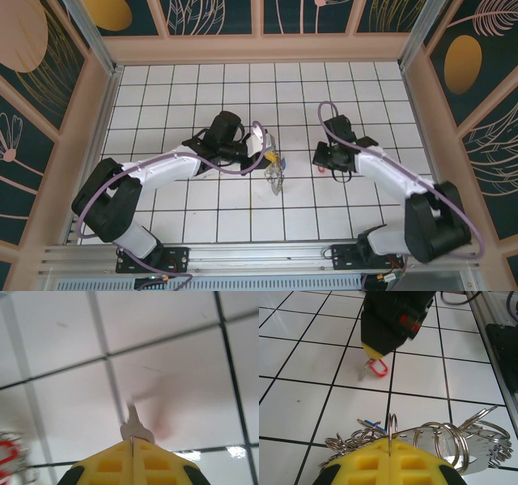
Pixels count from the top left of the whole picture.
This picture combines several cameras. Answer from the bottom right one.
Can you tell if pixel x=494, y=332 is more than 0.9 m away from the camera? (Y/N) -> N.
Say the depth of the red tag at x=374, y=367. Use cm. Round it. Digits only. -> 30
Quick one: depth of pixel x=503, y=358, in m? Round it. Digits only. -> 0.33
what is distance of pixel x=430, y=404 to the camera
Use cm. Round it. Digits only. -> 26
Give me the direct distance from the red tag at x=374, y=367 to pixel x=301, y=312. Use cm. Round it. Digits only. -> 25
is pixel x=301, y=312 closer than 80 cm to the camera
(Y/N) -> Y.
